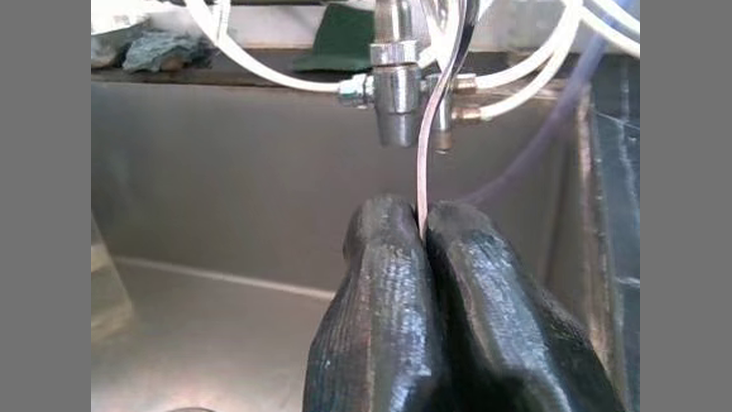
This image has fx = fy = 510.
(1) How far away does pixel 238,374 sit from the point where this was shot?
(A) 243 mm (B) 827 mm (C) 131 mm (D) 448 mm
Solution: D
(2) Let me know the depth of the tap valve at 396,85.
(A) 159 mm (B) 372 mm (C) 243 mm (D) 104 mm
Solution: C
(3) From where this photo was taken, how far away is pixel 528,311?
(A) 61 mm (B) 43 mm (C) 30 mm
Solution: A
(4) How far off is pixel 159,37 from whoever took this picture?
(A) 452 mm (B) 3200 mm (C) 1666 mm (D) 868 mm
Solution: A
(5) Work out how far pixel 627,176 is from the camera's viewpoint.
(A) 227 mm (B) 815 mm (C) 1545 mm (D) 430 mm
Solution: A
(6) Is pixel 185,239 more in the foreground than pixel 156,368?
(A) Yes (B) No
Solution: B
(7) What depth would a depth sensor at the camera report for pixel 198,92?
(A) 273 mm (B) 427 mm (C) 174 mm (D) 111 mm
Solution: B
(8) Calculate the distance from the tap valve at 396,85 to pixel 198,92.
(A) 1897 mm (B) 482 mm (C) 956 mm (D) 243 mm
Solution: D
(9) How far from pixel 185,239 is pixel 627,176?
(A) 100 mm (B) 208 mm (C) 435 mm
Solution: C
